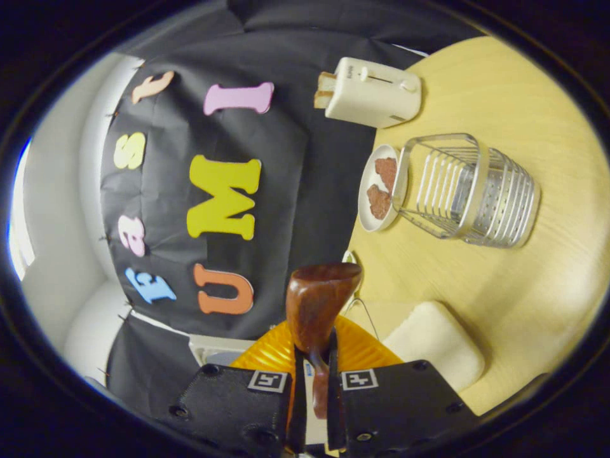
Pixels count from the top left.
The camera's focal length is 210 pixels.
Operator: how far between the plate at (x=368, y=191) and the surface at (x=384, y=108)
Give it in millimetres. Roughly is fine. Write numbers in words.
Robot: two hundred seventy-eight millimetres
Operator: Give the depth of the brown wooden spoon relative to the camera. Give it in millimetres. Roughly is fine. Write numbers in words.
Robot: eighty-one millimetres
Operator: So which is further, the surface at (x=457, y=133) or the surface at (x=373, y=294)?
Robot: the surface at (x=373, y=294)
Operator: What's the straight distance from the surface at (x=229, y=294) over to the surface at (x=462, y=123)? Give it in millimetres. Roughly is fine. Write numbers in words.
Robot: one thousand sixty-eight millimetres
